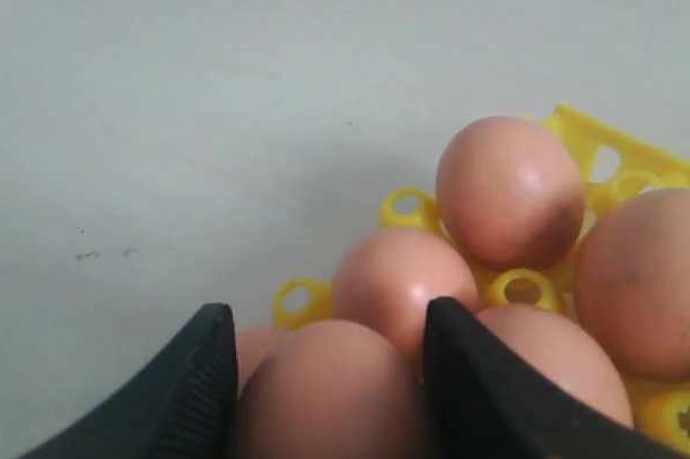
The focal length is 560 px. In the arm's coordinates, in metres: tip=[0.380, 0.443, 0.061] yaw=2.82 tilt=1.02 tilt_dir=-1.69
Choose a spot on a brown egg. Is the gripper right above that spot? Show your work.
Brown egg: pixel (330, 404)
Spot straight below the gripper: (329, 344)
Offset right in the picture ≈ 0.006 m
Offset up in the picture ≈ -0.018 m
Picture right, in the arm's axes = (cos(yaw), sin(yaw)) = (cos(2.82), sin(2.82)) = (-0.949, 0.316)
Picture up, in the arm's axes = (-sin(yaw), cos(yaw)) = (-0.316, -0.949)
Move = offset right × picture right + offset up × picture up = 0.006 × (-0.949, 0.316) + (-0.018) × (-0.316, -0.949) = (0.000, 0.019) m
Target = tip + move = (0.380, 0.443) + (0.000, 0.019) = (0.380, 0.462) m
Distance to move = √(0.000² + 0.019²) = 0.019 m
Lined up (within 0.02 m)? 0.019 < 0.02, so yes
